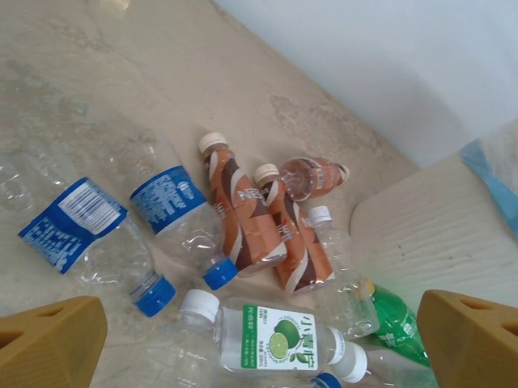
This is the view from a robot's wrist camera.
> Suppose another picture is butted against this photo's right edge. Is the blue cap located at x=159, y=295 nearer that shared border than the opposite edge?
no
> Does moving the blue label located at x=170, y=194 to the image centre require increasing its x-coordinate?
yes
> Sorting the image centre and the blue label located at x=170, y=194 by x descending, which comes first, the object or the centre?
the centre
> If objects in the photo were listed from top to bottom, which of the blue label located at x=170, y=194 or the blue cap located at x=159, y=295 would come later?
the blue cap
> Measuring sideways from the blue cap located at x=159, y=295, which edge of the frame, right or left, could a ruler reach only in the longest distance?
right
